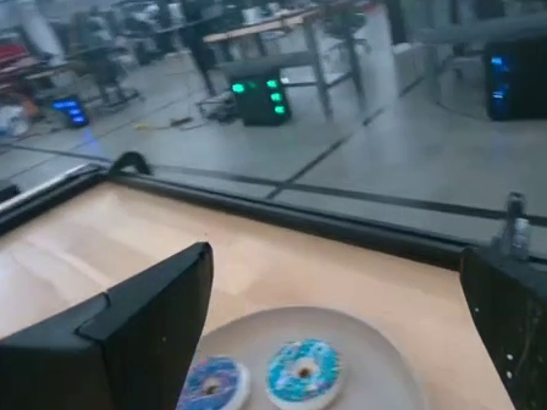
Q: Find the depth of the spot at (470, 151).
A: 2.08 meters.
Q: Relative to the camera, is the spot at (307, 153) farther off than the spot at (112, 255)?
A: Yes.
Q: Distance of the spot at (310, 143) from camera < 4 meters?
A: Yes.
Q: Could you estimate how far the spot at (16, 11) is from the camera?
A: 4.37 meters.
